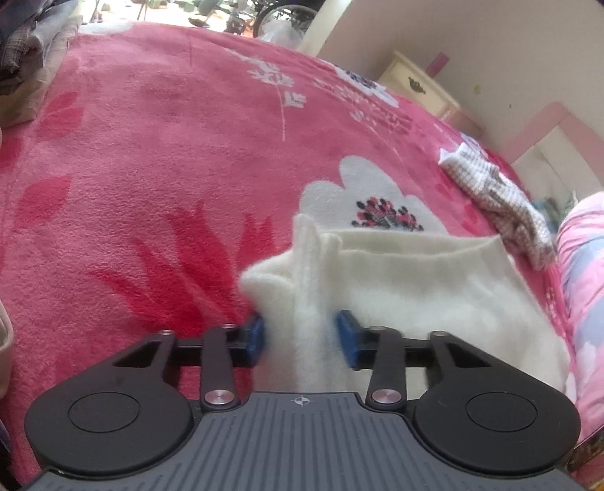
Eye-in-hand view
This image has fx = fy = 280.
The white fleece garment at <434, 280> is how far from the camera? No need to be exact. Depth: 22 centimetres.
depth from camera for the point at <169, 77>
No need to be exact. About 26 centimetres from the camera.
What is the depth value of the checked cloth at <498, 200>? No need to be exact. 49 centimetres, roughly.
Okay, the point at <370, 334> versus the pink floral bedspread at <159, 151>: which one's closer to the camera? The point at <370, 334> is closer.
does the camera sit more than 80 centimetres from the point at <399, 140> no
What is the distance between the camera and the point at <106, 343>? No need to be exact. That's 12 centimetres.
